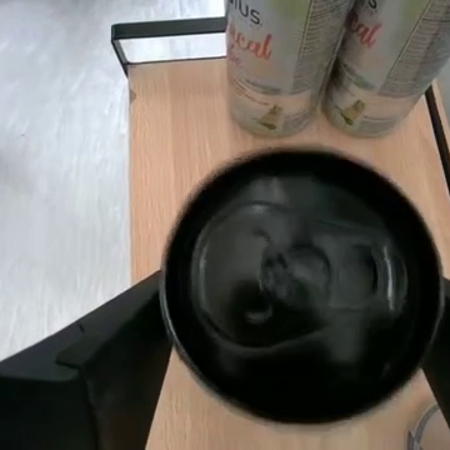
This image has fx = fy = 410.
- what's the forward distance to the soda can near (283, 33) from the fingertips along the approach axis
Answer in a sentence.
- Projected onto the approach axis, the distance from the fingertips to the soda can near (283, 33) comes to 9.0 cm.
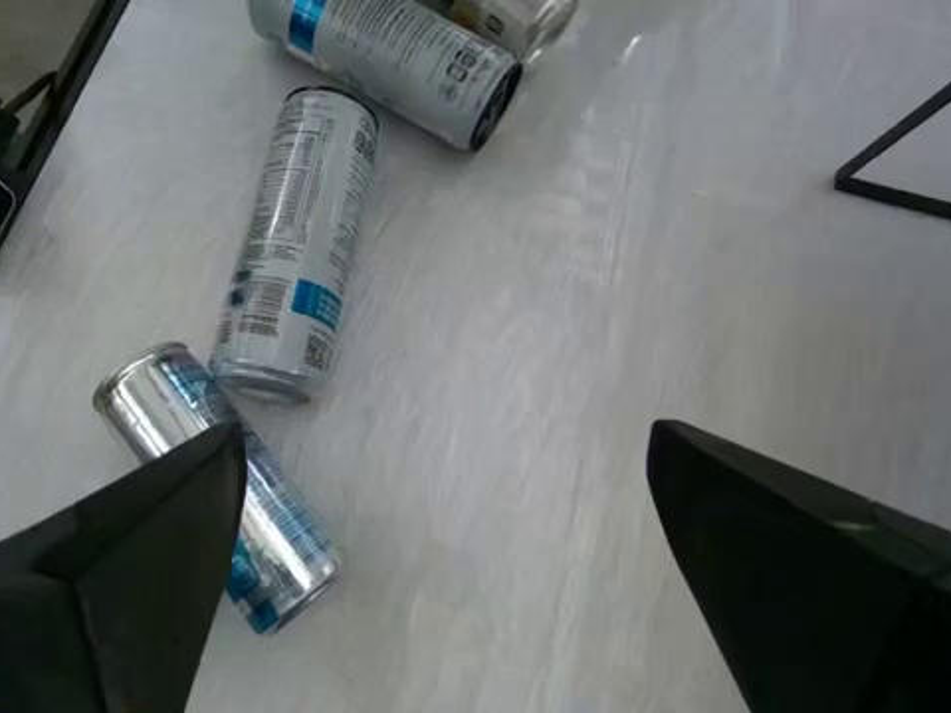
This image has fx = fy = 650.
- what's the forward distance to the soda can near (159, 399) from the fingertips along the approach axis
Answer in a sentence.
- Projected onto the approach axis, the distance from the fingertips to the soda can near (159, 399) comes to 16.4 cm.
